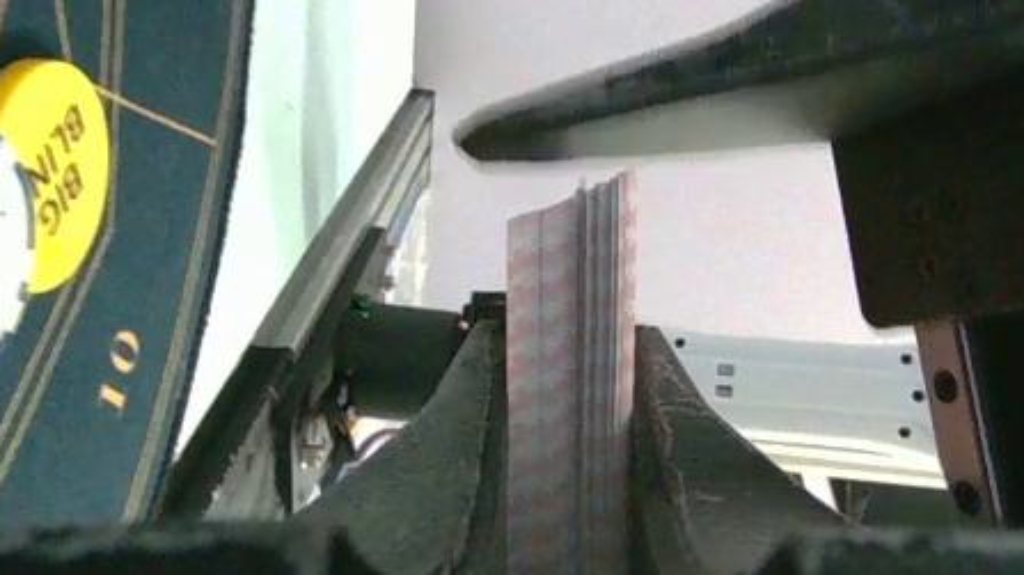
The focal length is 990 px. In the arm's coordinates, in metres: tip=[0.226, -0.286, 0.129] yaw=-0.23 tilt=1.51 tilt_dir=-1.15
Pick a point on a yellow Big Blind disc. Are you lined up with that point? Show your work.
Yellow Big Blind disc: pixel (37, 104)
Where the gripper would land if lowered vertically: (577, 339)
Offset right in the picture ≈ 0.018 m (measured parallel to the ground, though from here the point appears left of the landing spot)
Offset up in the picture ≈ -0.061 m (measured parallel to the ground, though from here the point appears above the landing spot)
Picture right, in the arm's axes = (cos(yaw), sin(yaw)) = (cos(-0.23), sin(-0.23)) = (0.974, -0.228)
Picture up, in the arm's axes = (-sin(yaw), cos(yaw)) = (0.228, 0.974)
Move = offset right * picture right + offset up * picture up = 0.018 * (0.974, -0.228) + (-0.061) * (0.228, 0.974) = (0.004, -0.064) m
Goal = tip + move = (0.226, -0.286) + (0.004, -0.064) = (0.230, -0.350) m
Length of the move = sqrt(0.004^2 + (-0.064)^2) = 0.064 m
Lined up (within 0.02 m)? 0.064 >= 0.02, so no
